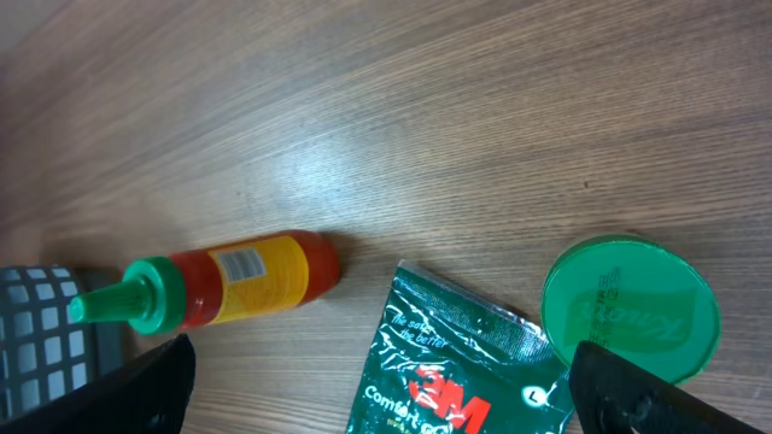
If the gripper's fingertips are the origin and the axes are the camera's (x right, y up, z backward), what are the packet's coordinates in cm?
(5.7, -7.3, -17.1)

